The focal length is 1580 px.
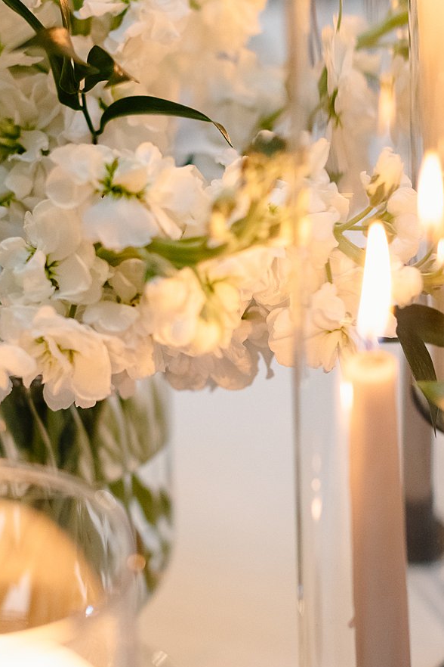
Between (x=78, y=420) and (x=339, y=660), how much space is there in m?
0.24

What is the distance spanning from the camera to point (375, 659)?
543 millimetres

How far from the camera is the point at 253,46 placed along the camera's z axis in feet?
5.53

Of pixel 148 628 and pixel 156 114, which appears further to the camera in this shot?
pixel 148 628

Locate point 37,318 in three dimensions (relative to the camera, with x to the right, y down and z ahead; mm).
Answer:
(-67, -5, 585)

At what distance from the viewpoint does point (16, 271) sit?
1.99ft

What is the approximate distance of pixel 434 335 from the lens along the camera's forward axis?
0.55m

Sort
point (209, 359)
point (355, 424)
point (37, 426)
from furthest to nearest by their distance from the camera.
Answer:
point (37, 426), point (209, 359), point (355, 424)

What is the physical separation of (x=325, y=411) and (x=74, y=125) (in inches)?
7.7

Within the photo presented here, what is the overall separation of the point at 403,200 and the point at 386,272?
77mm

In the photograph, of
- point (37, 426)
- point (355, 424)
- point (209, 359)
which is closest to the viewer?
point (355, 424)

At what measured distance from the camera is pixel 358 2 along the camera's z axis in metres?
0.64

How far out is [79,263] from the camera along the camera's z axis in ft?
1.97

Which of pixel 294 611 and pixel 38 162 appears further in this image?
pixel 294 611

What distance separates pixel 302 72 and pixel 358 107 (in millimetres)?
220

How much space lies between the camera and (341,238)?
587 millimetres

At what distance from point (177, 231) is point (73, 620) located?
0.16 metres

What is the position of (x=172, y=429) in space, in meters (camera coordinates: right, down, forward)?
(-0.03, 0.06, 0.97)

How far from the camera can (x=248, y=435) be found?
103cm

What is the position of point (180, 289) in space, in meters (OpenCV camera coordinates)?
(-0.01, -0.02, 0.58)

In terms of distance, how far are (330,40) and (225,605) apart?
41 cm

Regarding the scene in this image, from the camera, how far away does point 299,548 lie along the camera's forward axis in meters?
0.55
